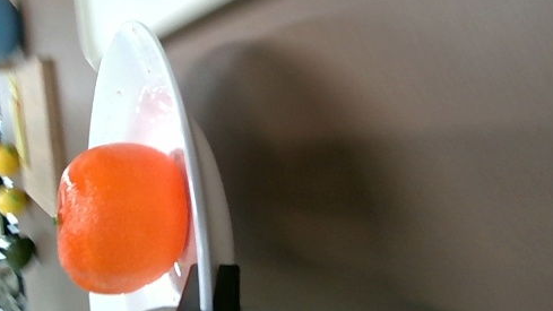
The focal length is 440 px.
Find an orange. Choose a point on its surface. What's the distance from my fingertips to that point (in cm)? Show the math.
Where the fingertips would meet: at (217, 292), depth: about 16.4 cm
Orange: at (123, 190), depth: about 19.3 cm
Ahead = object depth - fingertip depth = 19.3 - 16.4 = 2.9 cm
Right of the fingertips: about -4.3 cm
Down from the fingertips: about -3.4 cm
Distance = sqrt(ahead^2 + right^2 + down^2) = sqrt(2.9^2 + (-4.3)^2 + (-3.4)^2) = 6.2 cm
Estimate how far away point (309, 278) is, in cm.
20.3
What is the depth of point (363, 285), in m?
0.177
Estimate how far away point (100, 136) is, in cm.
29.1
